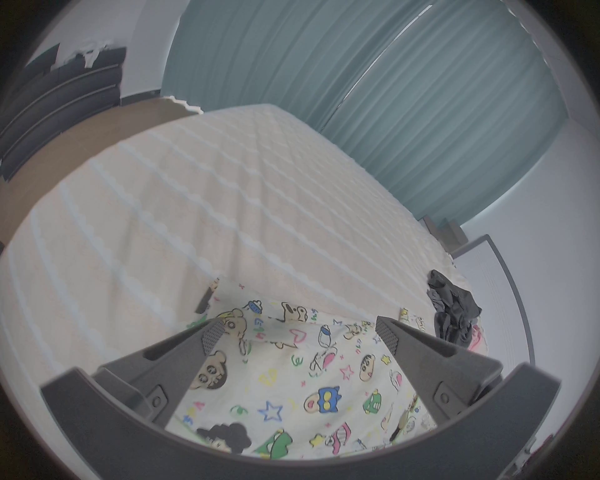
Seen from the camera, pixel <406, 287> lies at a depth of 43.9 centimeters.
The distance between the lens and pixel <199, 299> is 16.5 centimeters.
The range from the camera to pixel <324, 98> is 90.5 centimeters.
The camera is separated from pixel <355, 318> by 27.4 centimeters.
A straight line from pixel <406, 287> to pixel <342, 341> would be 33.8 centimeters long.
Compared with pixel <342, 341>, pixel <220, 177> is farther from the lens by 5.6 centimeters.
In camera coordinates, pixel <163, 143> has a depth of 25.3 centimeters.
